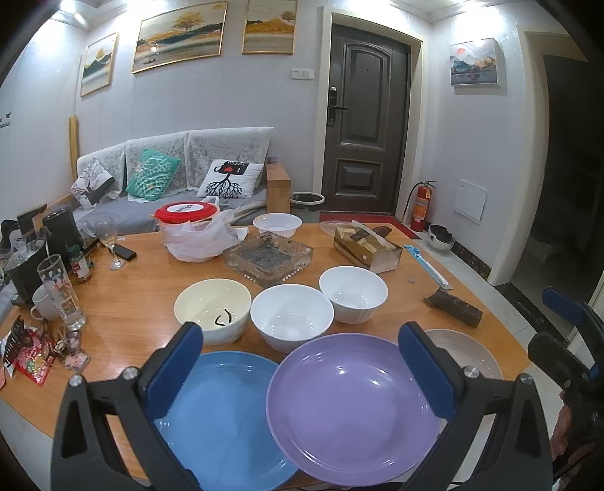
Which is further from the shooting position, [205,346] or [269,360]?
[205,346]

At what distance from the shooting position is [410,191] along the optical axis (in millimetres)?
2038

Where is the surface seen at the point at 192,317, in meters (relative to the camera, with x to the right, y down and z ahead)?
(-0.174, 0.099, 0.331)

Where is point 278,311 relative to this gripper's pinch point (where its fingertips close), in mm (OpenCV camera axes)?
(-37, 54, 232)

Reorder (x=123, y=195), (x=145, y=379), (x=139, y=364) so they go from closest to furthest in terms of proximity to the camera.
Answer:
(x=145, y=379), (x=139, y=364), (x=123, y=195)

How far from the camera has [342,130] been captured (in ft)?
6.139

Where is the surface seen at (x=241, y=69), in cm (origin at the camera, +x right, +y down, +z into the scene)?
(-46.0, -142.8, 130.2)

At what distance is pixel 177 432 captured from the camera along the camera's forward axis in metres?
0.185

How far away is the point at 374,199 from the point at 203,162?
166.8cm

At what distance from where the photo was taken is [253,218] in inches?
45.11

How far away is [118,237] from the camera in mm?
627

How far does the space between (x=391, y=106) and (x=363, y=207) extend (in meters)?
1.107

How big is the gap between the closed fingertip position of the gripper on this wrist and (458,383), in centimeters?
9.2

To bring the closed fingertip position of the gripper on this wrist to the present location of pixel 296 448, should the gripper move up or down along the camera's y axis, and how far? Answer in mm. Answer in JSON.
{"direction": "down", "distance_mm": 151}

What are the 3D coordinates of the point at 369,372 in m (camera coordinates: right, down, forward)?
(0.087, 0.149, 0.261)

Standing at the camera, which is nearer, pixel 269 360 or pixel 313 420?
pixel 313 420

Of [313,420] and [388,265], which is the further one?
[388,265]

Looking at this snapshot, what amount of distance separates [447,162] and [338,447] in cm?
218.0

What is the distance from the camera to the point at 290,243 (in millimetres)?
551

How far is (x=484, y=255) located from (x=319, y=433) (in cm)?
181.1

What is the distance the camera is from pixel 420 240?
1863 mm

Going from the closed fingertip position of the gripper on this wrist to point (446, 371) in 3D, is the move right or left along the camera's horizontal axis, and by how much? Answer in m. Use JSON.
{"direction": "right", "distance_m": 0.054}

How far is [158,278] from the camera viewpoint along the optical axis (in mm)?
456

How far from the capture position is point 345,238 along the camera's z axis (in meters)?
0.564

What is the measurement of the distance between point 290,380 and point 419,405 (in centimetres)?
15.8

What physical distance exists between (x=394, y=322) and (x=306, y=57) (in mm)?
1934

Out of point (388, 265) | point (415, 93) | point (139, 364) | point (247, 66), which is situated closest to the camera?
point (139, 364)
